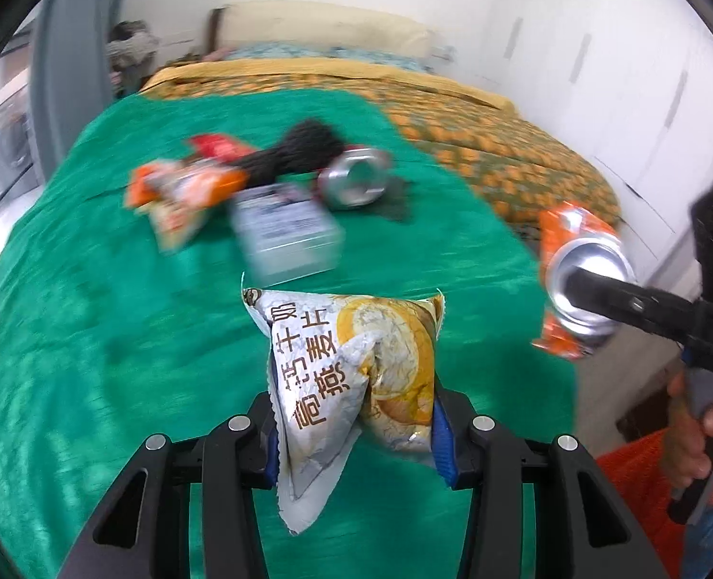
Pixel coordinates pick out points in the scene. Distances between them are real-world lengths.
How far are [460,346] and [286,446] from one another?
0.144m

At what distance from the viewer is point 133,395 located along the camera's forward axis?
12.3 centimetres

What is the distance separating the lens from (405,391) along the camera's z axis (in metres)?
0.086

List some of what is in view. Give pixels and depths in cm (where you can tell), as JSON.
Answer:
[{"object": "orange wrapper", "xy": [182, 192], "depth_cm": 19.8}, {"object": "white box", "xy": [287, 232], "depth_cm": 19.0}, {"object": "green cloth", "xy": [101, 336]}, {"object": "silver can", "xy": [355, 177], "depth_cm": 25.9}]

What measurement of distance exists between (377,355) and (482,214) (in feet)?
0.960

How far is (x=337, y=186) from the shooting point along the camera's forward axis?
25.6 cm

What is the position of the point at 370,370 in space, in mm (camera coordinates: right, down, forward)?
(4, 24, 84)

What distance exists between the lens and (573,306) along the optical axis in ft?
0.357

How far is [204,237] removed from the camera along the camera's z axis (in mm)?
219

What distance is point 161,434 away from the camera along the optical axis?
0.063 metres

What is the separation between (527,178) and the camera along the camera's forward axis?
2.112 feet

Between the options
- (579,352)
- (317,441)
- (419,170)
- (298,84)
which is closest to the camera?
(317,441)

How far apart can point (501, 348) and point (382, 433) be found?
0.146m

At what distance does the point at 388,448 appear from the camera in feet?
0.278

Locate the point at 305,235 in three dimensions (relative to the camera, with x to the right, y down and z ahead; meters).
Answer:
(-0.034, -0.036, 0.193)

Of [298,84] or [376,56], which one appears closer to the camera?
[298,84]

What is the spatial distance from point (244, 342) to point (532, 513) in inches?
7.99

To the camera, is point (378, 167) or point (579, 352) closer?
point (579, 352)
